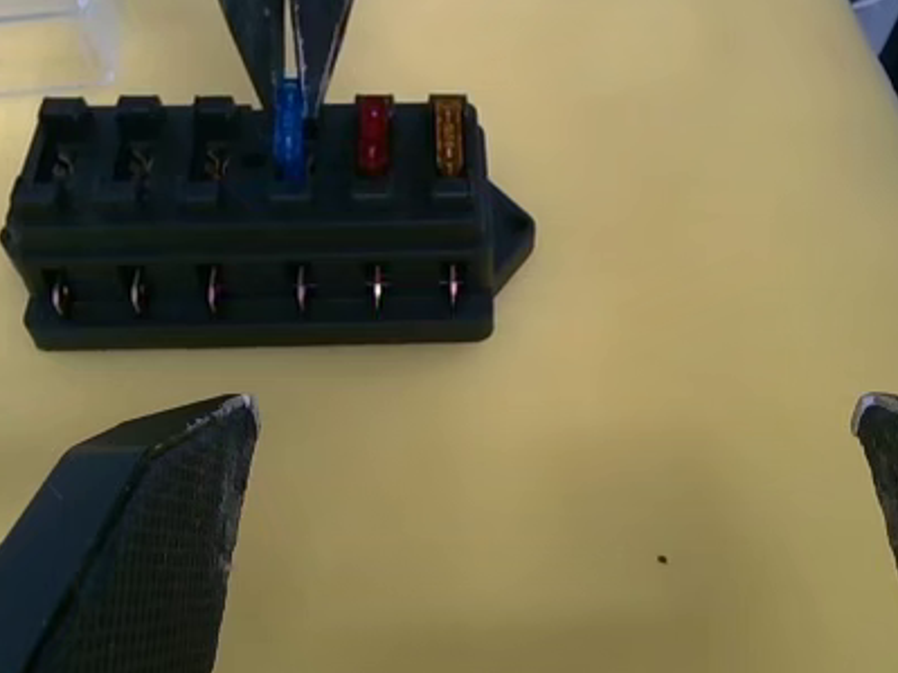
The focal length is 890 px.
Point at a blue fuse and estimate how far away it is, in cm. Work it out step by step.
Pixel: (286, 151)
Edge pixels: (289, 79), (289, 185)
Span in pixels = 185 - 79 = 106 px
True span ~ 1.9 cm
Distance = focal length * true span / span in pixels = 890 * 1.9 / 106 = 16.0 cm
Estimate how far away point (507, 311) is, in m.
0.192
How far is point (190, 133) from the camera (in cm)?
17.4
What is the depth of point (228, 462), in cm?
9.5
